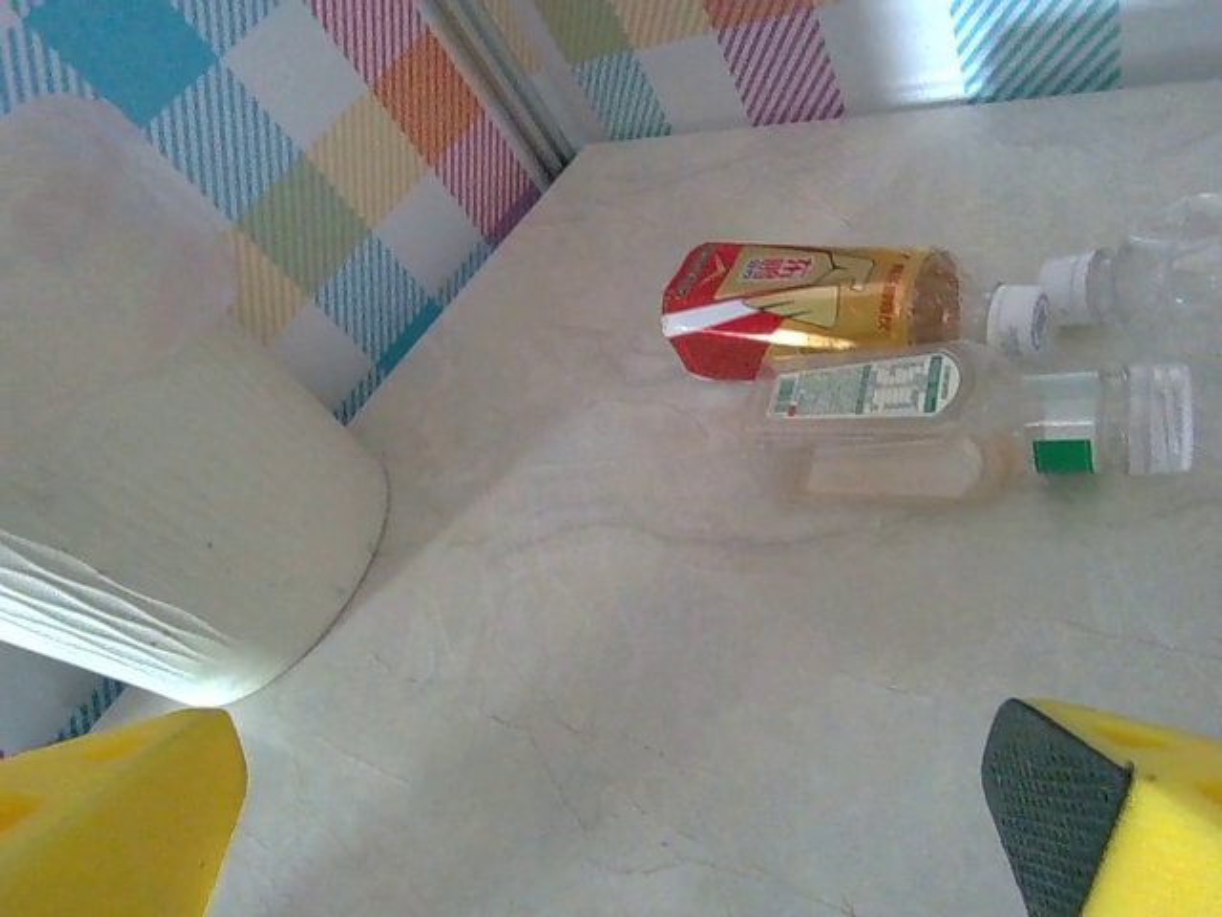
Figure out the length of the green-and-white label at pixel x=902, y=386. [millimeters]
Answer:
76 mm
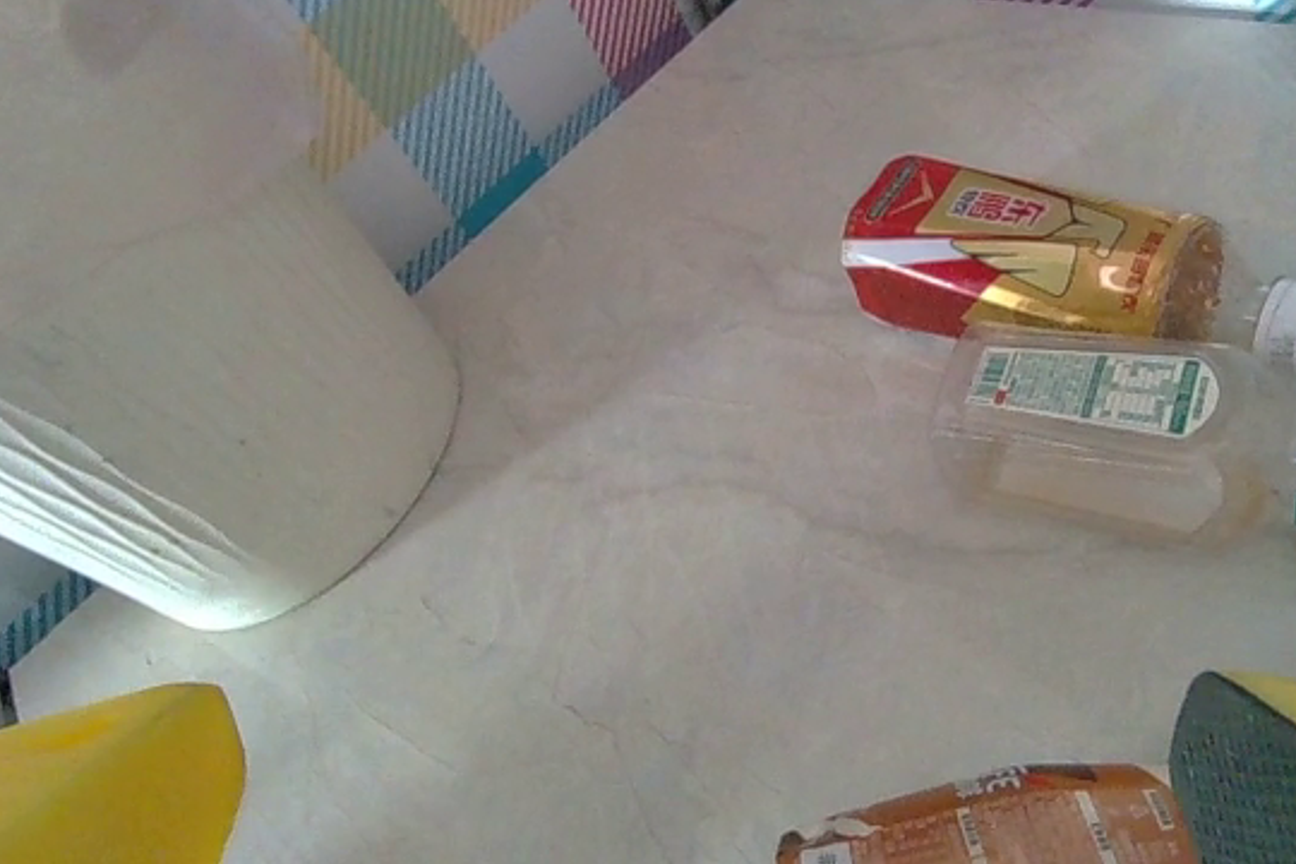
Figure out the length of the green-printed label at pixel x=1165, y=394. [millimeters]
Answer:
76 mm
